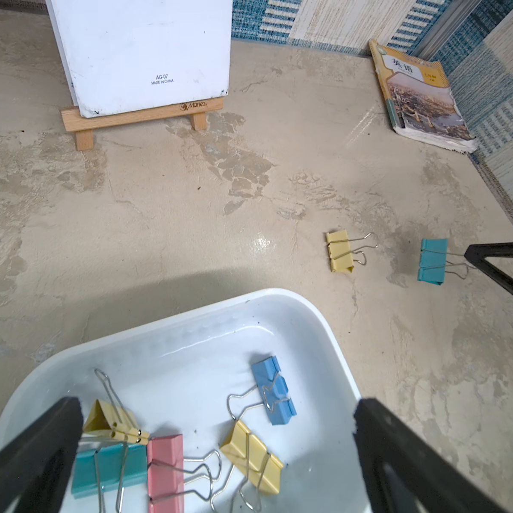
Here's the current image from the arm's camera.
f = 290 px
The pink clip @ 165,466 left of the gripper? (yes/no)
yes
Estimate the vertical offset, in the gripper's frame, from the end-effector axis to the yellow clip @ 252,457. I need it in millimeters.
It's 158 millimeters down.
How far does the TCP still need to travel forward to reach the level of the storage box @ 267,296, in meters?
I'd say 0.138 meters.
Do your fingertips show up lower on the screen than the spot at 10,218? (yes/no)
Yes.
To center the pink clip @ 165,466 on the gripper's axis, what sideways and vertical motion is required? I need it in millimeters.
The sideways and vertical offset from the gripper's axis to the pink clip @ 165,466 is 42 millimeters left and 148 millimeters down.
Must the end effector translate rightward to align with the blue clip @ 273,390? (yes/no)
yes
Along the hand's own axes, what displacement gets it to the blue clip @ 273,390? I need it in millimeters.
The hand-frame displacement from the fingertips to the blue clip @ 273,390 is 47 millimeters right, 133 millimeters down and 112 millimeters forward.
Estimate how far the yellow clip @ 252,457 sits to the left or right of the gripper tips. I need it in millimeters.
Looks like 26 millimeters right.
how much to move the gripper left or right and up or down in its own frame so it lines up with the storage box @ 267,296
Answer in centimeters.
It's 4.0 centimeters right and 5.5 centimeters down in the gripper's frame.
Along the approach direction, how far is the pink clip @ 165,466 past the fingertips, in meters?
Looks like 0.062 meters.
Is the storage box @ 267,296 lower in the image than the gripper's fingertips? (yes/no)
No.
